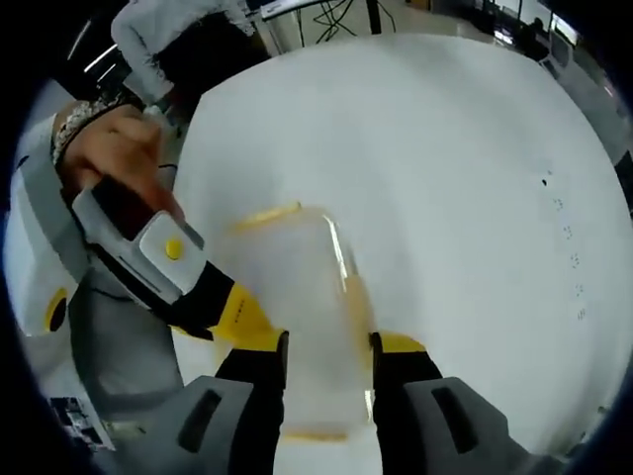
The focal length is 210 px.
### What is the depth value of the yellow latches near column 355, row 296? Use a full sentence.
The yellow latches near column 355, row 296 sit 0.193 m from the camera.

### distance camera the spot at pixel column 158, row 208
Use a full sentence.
The depth at the spot at pixel column 158, row 208 is 0.074 m.

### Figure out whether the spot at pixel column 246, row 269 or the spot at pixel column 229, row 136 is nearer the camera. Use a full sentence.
Looking at the spot at pixel column 229, row 136 and the spot at pixel column 246, row 269, what sits nearer the lens is the spot at pixel column 246, row 269.

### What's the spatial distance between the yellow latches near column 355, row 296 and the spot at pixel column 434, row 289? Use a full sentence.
The real-world distance between the yellow latches near column 355, row 296 and the spot at pixel column 434, row 289 is approximately 0.078 m.

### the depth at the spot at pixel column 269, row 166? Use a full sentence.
The spot at pixel column 269, row 166 has a depth from the camera of 0.256 m.

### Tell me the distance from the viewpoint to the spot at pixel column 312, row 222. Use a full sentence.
From the viewpoint of this photo, the spot at pixel column 312, row 222 is 0.222 m away.

